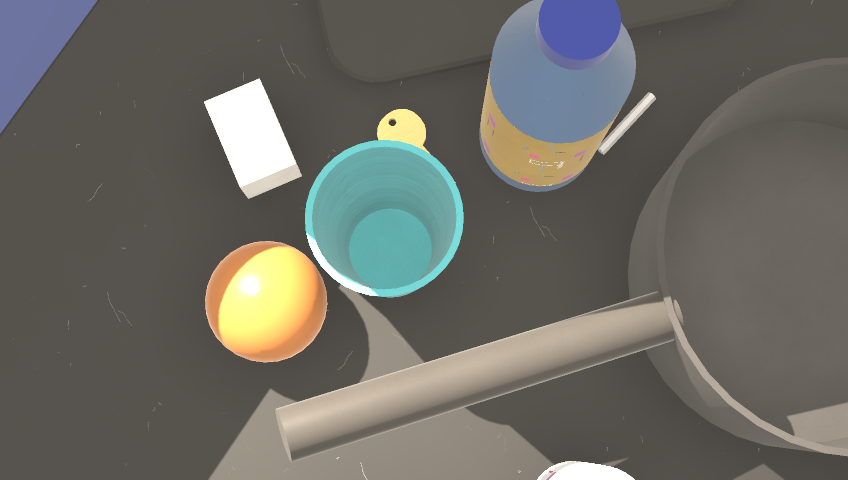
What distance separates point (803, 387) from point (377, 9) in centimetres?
27.9

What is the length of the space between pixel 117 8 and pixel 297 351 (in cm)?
20.4

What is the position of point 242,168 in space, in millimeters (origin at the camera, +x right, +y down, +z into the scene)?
(-86, -34, 615)

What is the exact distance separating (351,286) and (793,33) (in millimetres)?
276

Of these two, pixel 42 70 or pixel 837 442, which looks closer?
pixel 837 442

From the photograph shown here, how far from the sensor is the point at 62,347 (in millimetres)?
634

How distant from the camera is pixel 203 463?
0.625 m

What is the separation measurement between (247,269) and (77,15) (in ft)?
2.046

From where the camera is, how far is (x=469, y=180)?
0.646 m

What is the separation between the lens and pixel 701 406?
597mm

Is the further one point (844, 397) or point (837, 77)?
point (844, 397)

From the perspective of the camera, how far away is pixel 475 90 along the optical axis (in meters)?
0.653

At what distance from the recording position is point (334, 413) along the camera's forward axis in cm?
50.8

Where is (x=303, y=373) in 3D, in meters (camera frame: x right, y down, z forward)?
(-0.059, 0.065, 0.631)

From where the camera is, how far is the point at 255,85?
2.037 ft

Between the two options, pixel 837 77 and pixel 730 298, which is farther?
pixel 730 298

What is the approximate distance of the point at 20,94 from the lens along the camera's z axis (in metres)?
1.120
